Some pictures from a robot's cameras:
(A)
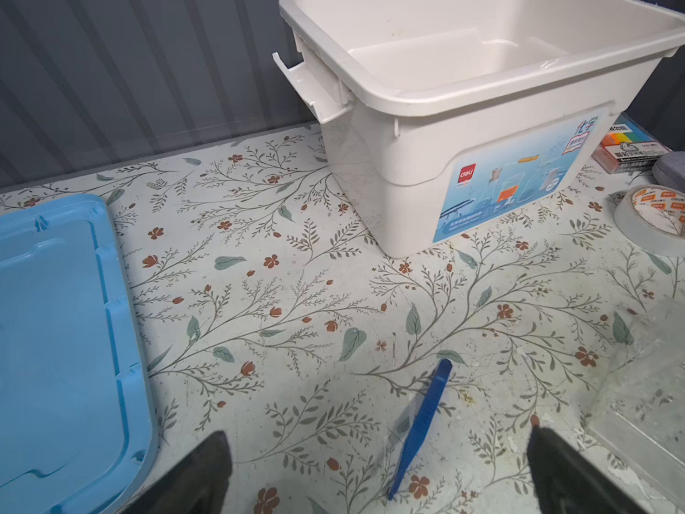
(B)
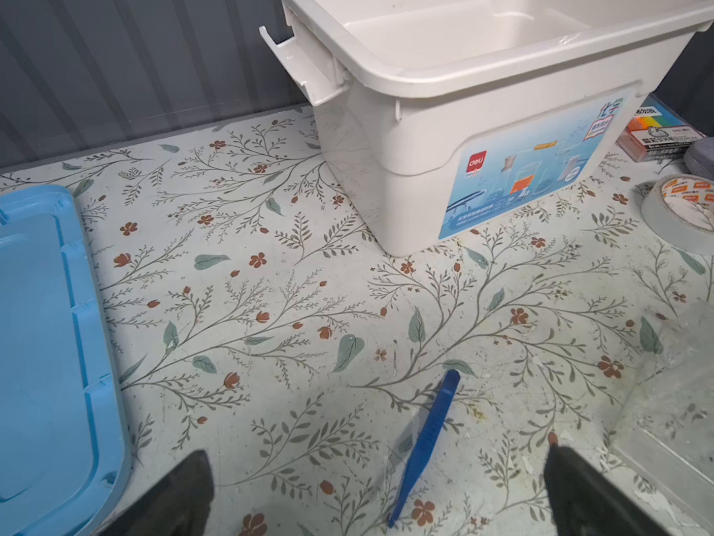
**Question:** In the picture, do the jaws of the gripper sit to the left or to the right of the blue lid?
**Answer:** right

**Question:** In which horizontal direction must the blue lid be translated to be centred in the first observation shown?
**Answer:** right

